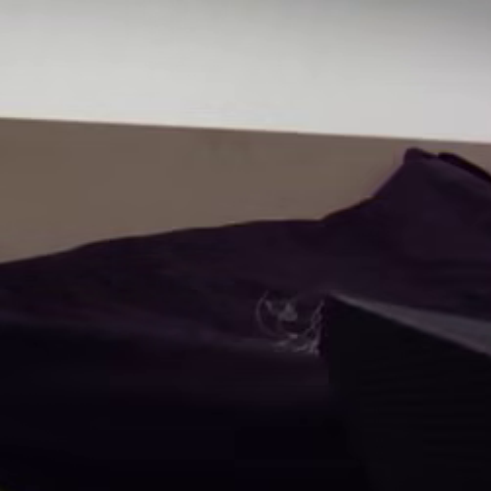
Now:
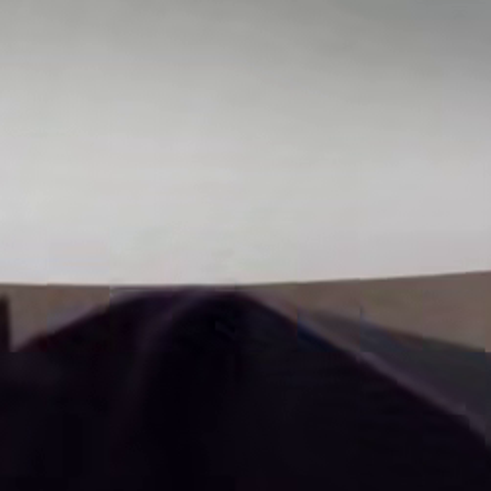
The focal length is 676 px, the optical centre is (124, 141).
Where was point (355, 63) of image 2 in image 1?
[246, 3]
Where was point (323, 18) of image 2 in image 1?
out of view
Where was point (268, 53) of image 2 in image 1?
out of view
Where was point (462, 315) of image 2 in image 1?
[323, 158]
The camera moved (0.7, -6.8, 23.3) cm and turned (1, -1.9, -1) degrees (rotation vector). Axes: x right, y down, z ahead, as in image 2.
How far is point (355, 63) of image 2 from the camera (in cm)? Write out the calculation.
In image 1: (246, 3)
Lens distortion: too large to triangulate
Estimated depth: about 33.5 cm
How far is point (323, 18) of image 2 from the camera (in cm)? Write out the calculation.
In image 1: out of view, so can't triangulate
Estimated depth: about 30.7 cm
